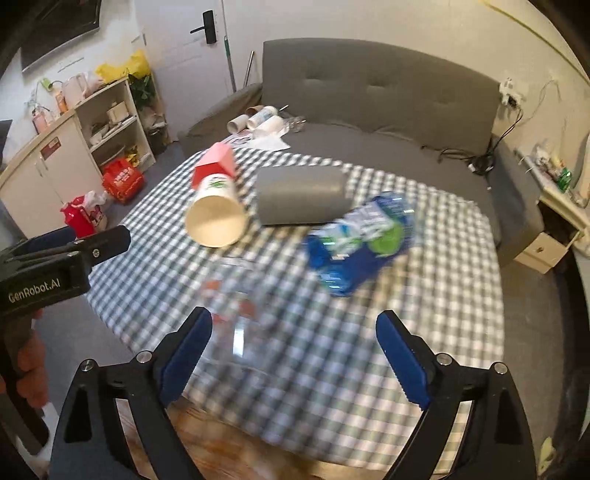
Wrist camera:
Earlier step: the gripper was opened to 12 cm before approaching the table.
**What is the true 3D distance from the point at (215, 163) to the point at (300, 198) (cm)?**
The distance of the point at (215, 163) from the point at (300, 198) is about 14.0 cm.

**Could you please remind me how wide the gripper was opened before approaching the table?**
12 cm.

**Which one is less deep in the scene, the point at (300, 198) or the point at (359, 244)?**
The nearer to the camera, of the point at (300, 198) and the point at (359, 244), is the point at (359, 244).

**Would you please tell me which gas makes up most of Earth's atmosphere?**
Nitrogen makes up most of Earth's atmosphere.

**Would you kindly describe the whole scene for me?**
A round table with a checked cloth stands in a room, holding a paper cup, a grey cylinder, a clear container and a shiny blue package. Behind it are a grey sofa, a white door and a low white cabinet with various items. Black robotic gripper parts with blue pads reach in from the bottom, and another arm and part of a hand are visible at the left.

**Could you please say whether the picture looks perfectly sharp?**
No, parts of it look soft and blurry, including the objects on the table.

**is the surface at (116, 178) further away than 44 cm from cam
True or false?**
true

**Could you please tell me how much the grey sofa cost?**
Sorry, the photo can't show that.

